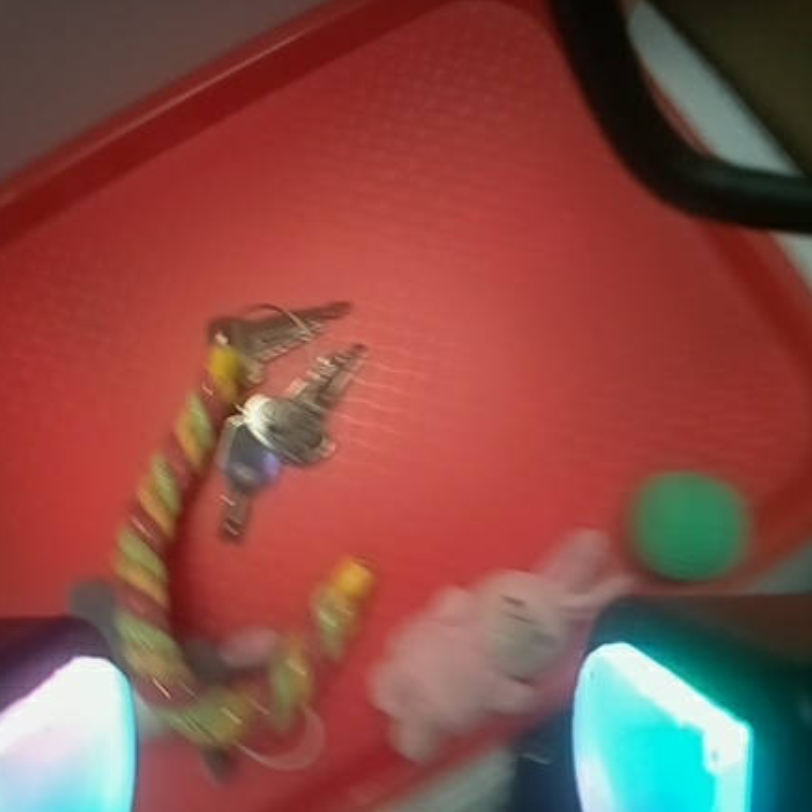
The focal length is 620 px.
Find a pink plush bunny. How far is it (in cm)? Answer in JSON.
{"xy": [466, 659], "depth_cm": 21.9}
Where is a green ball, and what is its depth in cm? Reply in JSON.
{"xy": [691, 521], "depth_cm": 21.9}
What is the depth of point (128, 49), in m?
0.252
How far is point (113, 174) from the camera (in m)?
0.282
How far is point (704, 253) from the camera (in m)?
0.259
